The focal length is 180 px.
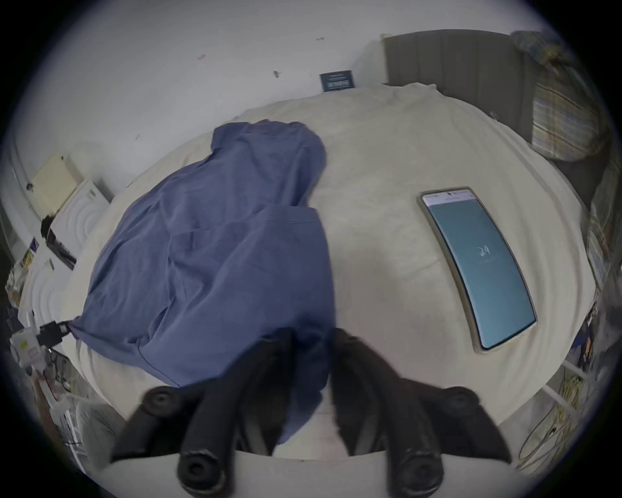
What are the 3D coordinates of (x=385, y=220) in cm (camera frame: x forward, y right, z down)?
(17.0, 7.4, -2.8)

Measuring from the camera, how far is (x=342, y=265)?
0.507ft

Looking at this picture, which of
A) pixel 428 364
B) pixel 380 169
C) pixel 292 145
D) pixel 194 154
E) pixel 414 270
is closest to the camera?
pixel 428 364

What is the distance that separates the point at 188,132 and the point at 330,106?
93.7cm

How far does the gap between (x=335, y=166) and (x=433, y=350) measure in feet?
0.763

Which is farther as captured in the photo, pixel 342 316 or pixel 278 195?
pixel 278 195

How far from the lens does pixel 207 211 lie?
0.795 ft

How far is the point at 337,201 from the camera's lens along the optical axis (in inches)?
7.72

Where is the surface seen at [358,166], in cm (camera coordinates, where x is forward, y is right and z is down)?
(22.1, 6.3, -10.8)

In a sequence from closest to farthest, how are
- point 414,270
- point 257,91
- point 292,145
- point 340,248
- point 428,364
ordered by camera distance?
point 428,364, point 414,270, point 340,248, point 292,145, point 257,91

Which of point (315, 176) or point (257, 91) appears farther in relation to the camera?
point (257, 91)

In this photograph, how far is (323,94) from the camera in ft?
2.158

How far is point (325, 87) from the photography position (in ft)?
2.466

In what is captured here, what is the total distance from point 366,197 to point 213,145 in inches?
14.31

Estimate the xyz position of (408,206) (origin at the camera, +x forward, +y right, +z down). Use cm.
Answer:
(17.2, 10.2, -4.5)

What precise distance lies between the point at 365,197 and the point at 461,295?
5.38 inches

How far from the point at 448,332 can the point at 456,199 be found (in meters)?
0.142

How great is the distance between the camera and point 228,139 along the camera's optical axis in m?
0.330

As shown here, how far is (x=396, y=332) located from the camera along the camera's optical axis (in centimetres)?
11.5

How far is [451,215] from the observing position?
15.0 cm

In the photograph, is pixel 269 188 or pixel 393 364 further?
pixel 269 188

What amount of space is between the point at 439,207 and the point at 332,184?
4.97 inches

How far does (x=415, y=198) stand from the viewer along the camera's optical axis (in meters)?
0.176
